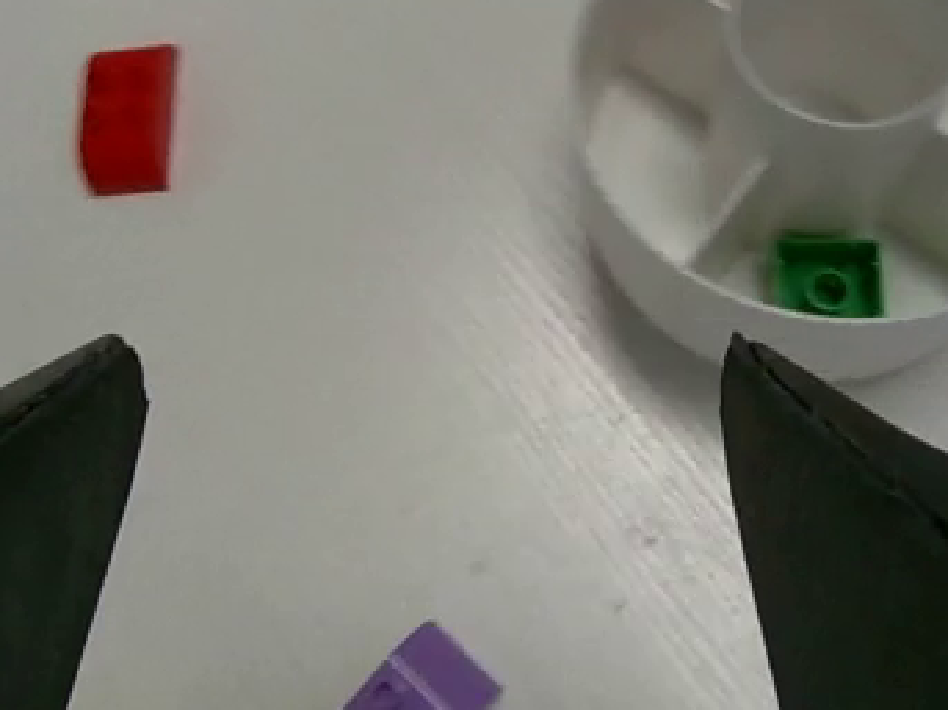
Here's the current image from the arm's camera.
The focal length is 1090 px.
If pixel rows were numbered from the bottom of the photo upward, which of the red lego near (128, 89) or the green brick near (822, 277) would sit on a higher-numbered row?
the red lego

To push the red lego near (128, 89) away from the green brick near (822, 277), should I put my hand on the right or left side of the red lego near (128, 89), as seen from the camera?
right

Approaching the green brick near (822, 277) to sweep it apart from the red lego near (128, 89): come at it from the right or left, in camera terms?
left

